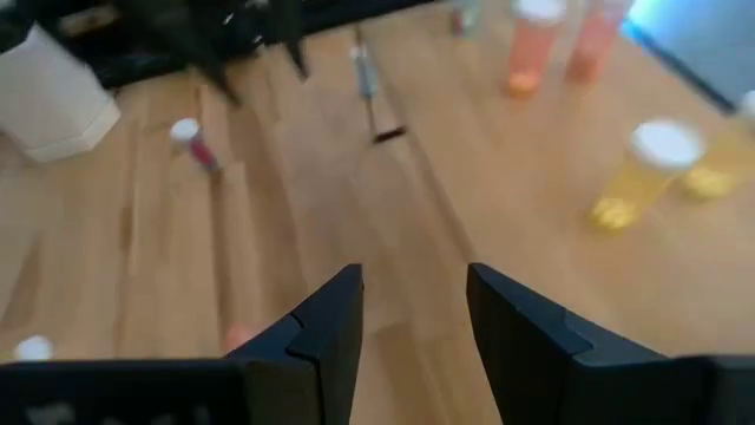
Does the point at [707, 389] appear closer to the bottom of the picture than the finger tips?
Yes.

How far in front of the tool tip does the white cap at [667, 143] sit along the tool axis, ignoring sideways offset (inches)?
2.8 inches in the pointing direction.

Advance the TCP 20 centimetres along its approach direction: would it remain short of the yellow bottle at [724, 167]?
no

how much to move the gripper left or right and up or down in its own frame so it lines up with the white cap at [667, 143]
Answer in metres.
The sideways and vertical offset from the gripper's axis to the white cap at [667, 143] is 0.113 metres to the right and 0.026 metres up.

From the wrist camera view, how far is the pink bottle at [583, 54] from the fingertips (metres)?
0.241 metres from the fingertips.

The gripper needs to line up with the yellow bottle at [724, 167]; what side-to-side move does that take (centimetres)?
17.0 centimetres to the right, roughly.

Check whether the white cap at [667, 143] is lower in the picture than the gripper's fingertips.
No.

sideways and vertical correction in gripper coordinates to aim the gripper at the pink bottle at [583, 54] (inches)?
Shift 5.0 inches to the right and 2.6 inches up.

